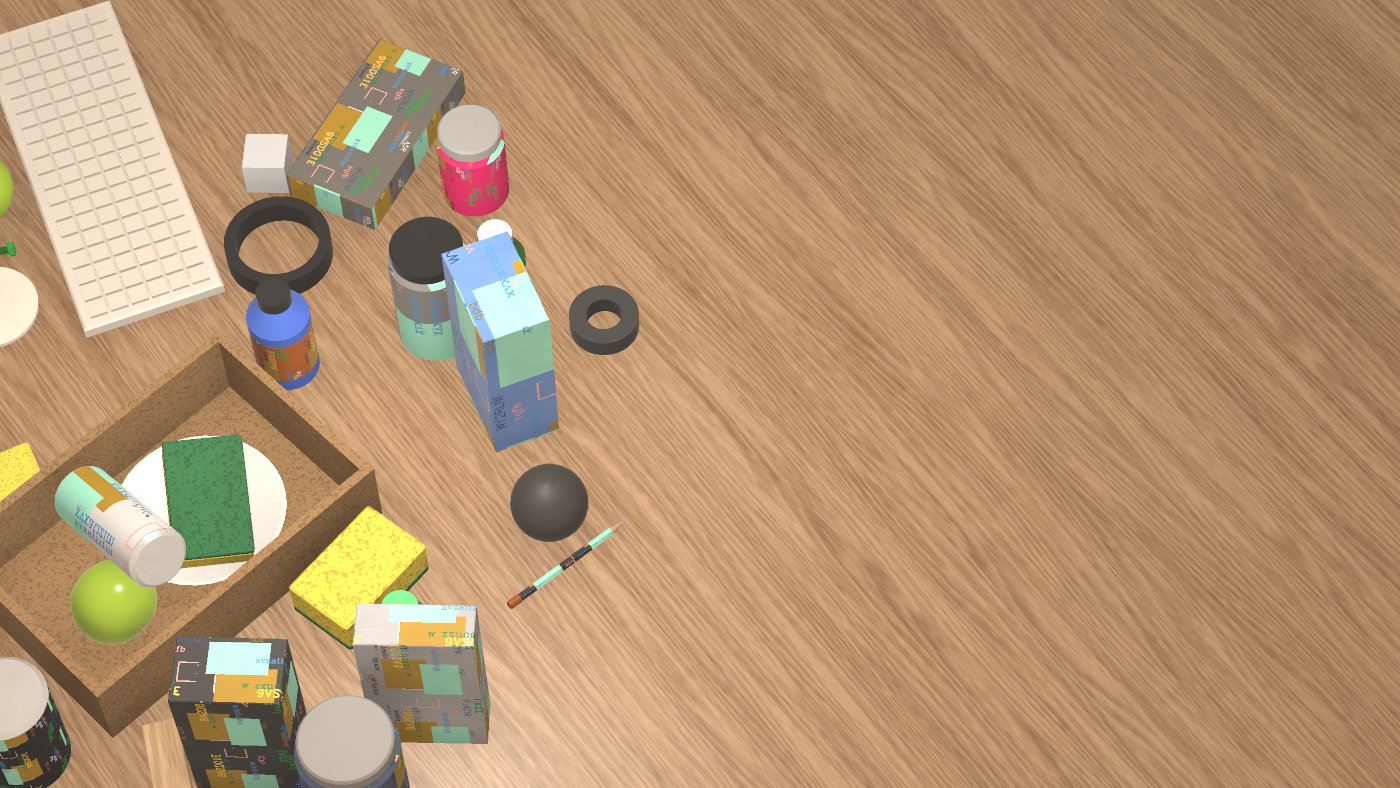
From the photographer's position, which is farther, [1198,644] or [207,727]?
[1198,644]

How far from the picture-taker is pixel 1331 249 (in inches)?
109.05

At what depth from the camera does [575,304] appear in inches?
107.07

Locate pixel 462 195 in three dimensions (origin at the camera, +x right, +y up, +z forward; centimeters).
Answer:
(-21.5, 18.0, 276.2)

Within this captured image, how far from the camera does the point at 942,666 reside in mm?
2546

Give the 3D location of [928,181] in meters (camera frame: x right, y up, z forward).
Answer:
(0.211, 0.196, 2.813)

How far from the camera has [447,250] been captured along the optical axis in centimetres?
261.0

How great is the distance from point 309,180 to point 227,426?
0.252 meters

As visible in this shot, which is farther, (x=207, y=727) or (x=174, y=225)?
(x=174, y=225)

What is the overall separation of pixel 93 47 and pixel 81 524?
566 millimetres

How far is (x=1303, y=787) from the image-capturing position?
248.5cm

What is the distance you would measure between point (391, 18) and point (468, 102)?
0.128 metres

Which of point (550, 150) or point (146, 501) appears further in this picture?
point (550, 150)

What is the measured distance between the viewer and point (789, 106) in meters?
2.860

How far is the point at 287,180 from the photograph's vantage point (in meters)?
2.787

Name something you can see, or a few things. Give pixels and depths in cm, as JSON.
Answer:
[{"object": "jar", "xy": [349, 746], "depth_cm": 237.2}]

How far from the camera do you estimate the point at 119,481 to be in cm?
264.3

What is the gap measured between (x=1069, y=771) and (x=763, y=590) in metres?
0.301
